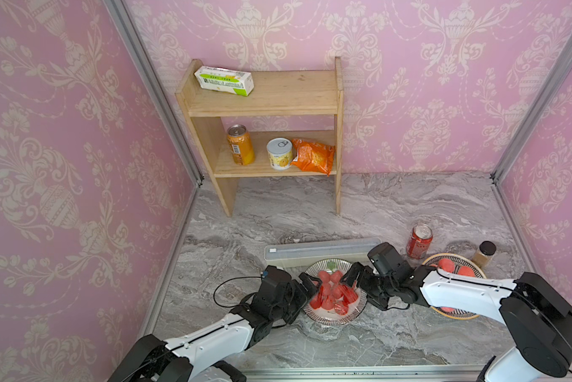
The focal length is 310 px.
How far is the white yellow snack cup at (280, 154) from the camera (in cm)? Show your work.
Edge pixels: (280, 136), (280, 171)
Physical size ≈ 10.3 cm
Size in pixels = 171 - 136 = 35 px
Depth = focal length * physical size / size in pixels = 310 * 10.3 / 35 = 91.2 cm
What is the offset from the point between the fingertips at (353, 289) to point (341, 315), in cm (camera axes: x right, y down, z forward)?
-3.4, 6.0, -3.8
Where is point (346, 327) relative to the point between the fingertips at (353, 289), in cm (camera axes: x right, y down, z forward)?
-2.1, 9.5, -2.9
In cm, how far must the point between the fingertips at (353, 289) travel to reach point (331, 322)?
10.8
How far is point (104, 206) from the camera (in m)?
0.77
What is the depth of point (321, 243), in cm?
104.0
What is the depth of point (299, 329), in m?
0.86
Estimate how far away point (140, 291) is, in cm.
91.6
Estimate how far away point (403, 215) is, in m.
1.11
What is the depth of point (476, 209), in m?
1.12
